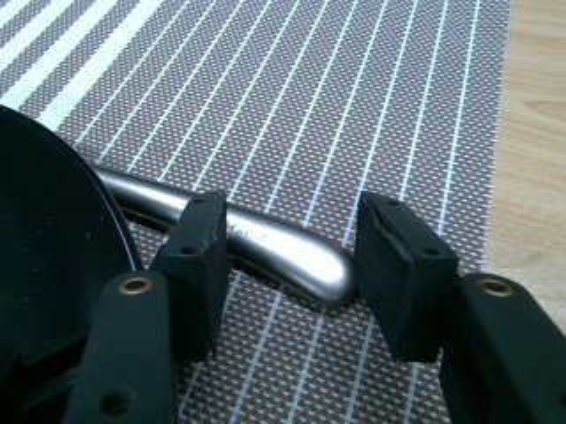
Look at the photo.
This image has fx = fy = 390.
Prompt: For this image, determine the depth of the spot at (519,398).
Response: About 4.7 cm.

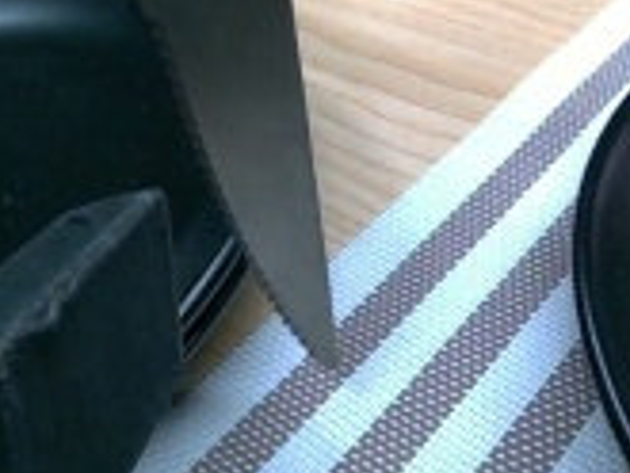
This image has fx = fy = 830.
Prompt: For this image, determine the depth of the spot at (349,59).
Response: About 25.8 cm.

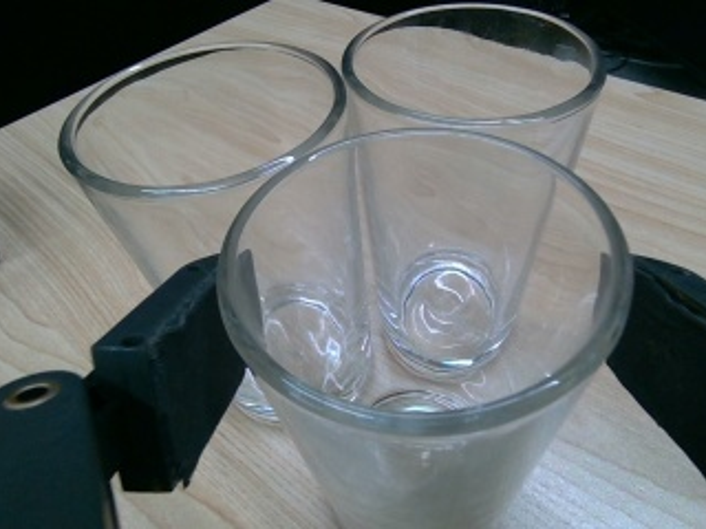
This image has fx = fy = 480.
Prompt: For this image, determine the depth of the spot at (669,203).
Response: About 22.3 cm.

